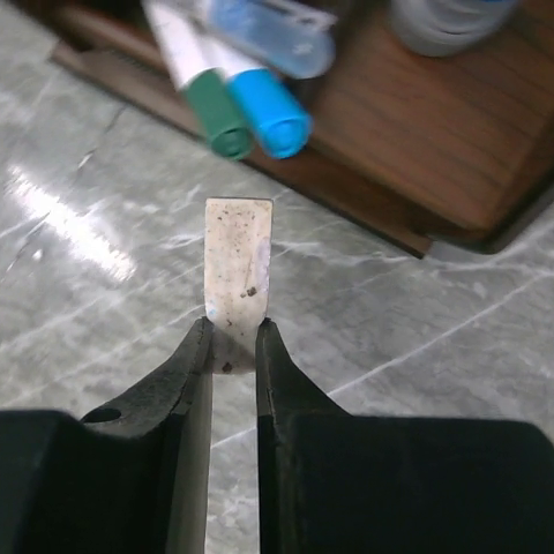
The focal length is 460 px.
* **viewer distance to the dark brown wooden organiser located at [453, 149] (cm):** 13.8
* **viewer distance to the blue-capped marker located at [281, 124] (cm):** 11.4
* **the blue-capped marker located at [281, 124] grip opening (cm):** 1.3
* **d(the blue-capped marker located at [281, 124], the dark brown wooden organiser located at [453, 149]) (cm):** 6.0
